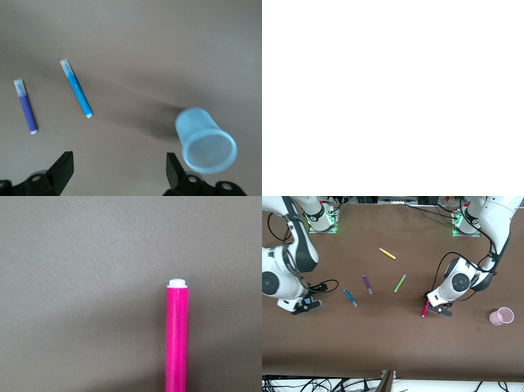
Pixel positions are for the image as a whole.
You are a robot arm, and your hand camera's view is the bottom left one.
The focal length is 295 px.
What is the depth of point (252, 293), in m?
0.22
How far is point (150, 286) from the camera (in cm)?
21.8
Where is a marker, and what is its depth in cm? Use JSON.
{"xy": [176, 354], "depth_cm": 21.5}
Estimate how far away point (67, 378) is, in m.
0.22
